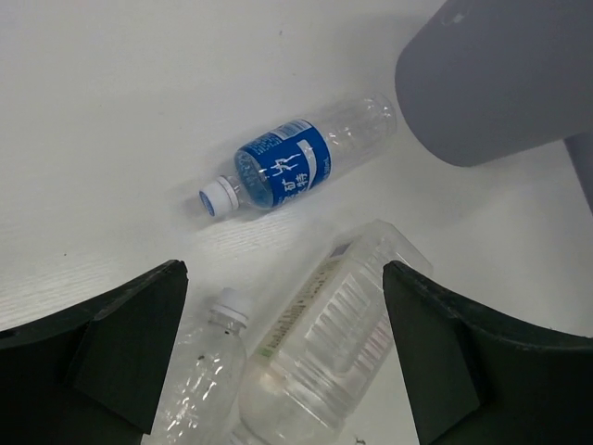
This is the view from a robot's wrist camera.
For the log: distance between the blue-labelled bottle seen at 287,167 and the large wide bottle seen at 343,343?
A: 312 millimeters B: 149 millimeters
B
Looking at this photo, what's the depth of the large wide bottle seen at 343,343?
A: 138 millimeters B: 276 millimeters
B
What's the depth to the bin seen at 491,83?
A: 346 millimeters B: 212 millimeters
A
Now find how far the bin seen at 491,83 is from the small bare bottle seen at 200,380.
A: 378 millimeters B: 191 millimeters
A
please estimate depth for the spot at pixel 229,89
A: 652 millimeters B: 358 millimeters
B
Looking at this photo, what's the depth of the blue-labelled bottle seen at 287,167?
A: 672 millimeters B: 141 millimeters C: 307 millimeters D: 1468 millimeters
C
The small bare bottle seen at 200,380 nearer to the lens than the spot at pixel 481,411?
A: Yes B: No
B
